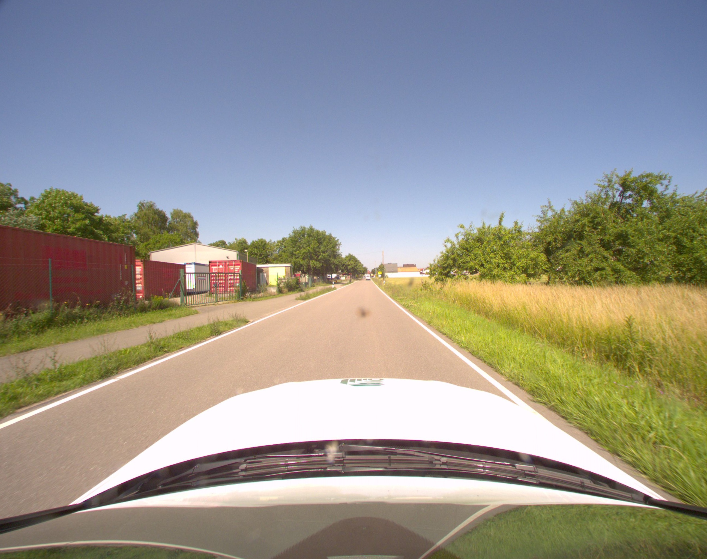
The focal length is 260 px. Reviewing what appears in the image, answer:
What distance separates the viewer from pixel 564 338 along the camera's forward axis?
576 cm

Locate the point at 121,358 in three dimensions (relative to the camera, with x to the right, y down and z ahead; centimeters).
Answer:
(-440, 148, 491)

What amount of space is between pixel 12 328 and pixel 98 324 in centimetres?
161

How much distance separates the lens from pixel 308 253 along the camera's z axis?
56934 millimetres

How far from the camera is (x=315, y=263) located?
56817 mm

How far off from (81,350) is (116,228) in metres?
55.7

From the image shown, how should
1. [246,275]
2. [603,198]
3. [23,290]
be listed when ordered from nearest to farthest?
[23,290] < [603,198] < [246,275]

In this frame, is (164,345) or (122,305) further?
(122,305)

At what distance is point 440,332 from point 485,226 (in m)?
12.9

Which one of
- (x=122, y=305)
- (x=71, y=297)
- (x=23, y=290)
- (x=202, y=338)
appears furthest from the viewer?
(x=122, y=305)

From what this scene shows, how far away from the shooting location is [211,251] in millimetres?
30161

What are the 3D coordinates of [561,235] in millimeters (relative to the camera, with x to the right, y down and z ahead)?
(13544, -2786, 17657)

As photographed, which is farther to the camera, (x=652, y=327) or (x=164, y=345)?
(x=164, y=345)

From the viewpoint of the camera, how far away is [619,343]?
176 inches

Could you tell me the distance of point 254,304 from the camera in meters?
16.0

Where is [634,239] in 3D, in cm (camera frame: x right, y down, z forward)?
(1447, -199, 1385)

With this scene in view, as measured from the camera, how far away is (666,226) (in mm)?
15271

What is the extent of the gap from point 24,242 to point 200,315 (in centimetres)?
526

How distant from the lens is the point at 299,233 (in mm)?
61490

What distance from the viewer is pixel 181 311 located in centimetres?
1234

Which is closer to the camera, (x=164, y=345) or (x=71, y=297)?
(x=164, y=345)

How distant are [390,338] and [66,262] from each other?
10987 mm

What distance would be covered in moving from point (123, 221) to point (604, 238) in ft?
228
